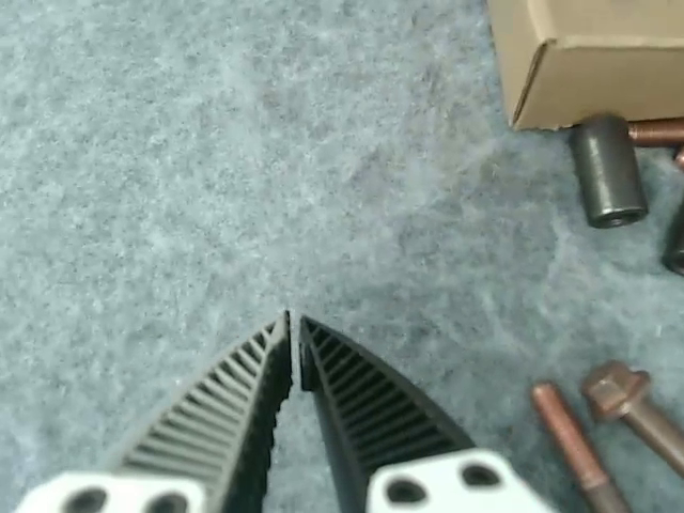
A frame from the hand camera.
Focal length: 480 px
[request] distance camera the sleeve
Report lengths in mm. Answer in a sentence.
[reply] I'd estimate 150 mm.
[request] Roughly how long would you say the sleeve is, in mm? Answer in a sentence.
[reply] My estimate is 36 mm.
